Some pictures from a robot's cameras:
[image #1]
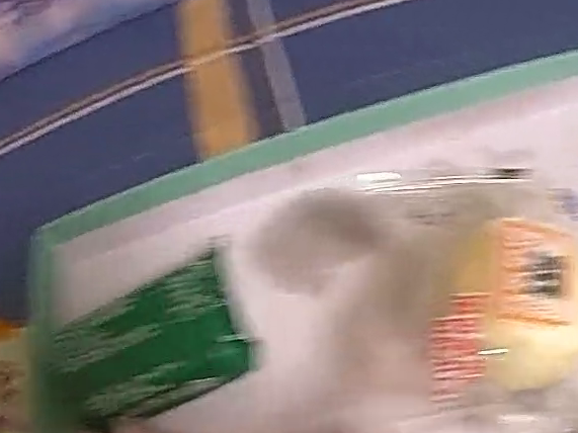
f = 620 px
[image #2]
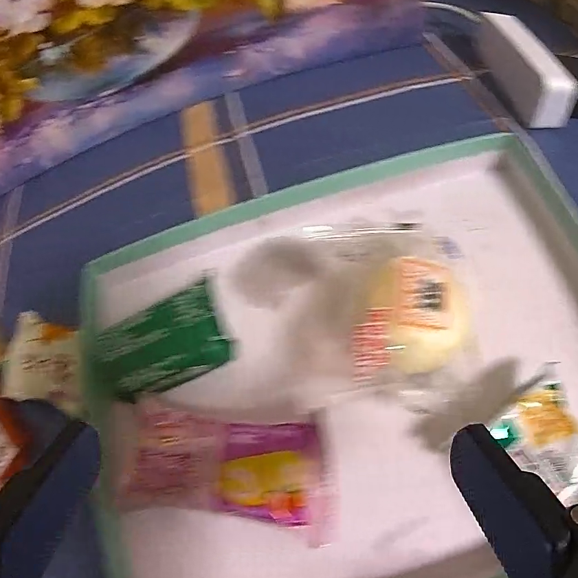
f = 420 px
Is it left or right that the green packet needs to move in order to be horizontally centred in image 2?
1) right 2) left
1
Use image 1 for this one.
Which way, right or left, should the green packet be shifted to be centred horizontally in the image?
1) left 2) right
2
